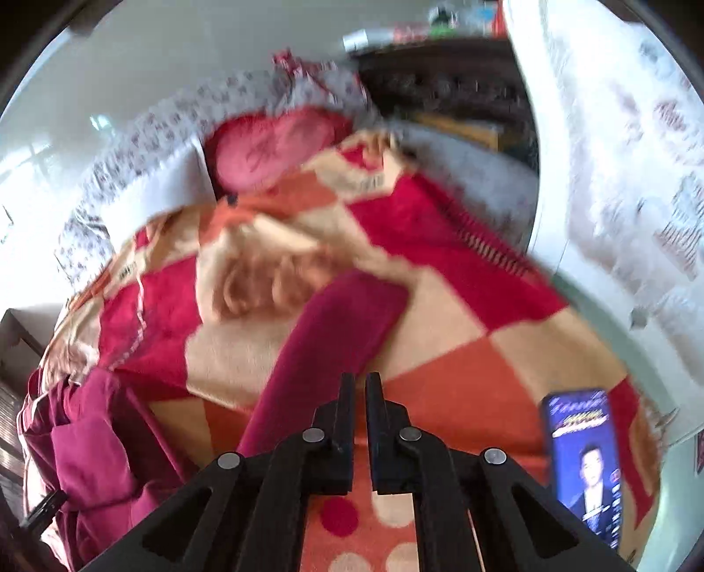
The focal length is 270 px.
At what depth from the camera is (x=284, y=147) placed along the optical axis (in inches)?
23.30

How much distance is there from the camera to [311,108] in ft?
2.024

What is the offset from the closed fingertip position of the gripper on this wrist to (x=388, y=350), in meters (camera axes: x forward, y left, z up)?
(0.096, -0.028, 0.005)

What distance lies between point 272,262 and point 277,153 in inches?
17.35

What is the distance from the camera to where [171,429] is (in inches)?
7.54

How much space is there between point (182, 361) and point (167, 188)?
611 millimetres

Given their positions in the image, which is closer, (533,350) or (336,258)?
(533,350)

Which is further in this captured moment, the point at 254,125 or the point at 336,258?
the point at 254,125

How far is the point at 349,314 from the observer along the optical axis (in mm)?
227

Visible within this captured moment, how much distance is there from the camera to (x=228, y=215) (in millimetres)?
415

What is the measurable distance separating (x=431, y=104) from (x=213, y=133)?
2.330 feet

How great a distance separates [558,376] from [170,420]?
344mm

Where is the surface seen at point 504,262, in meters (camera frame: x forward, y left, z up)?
(0.293, -0.185, 0.062)

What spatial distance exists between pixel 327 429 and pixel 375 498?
0.403ft

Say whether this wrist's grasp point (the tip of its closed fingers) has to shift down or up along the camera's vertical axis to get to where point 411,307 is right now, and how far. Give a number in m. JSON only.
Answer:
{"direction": "up", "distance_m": 0.041}

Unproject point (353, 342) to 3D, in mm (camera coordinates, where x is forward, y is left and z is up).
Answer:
(218, 1, -24)

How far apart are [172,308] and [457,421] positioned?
14.52 inches

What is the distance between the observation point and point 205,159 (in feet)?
1.993

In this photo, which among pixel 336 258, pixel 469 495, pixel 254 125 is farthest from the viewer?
pixel 254 125

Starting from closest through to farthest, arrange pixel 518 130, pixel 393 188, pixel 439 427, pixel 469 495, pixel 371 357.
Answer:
pixel 469 495 → pixel 439 427 → pixel 371 357 → pixel 393 188 → pixel 518 130

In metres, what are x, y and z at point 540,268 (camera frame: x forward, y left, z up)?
(0.305, -0.257, 0.060)

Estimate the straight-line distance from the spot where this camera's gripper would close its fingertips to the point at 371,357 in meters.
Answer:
0.093

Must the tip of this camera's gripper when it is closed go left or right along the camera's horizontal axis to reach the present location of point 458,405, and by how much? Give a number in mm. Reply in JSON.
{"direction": "right", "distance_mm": 76}

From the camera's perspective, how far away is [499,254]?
0.302 meters

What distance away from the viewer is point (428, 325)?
0.226 metres

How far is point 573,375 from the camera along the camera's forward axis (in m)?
0.170

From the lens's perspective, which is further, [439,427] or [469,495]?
[439,427]
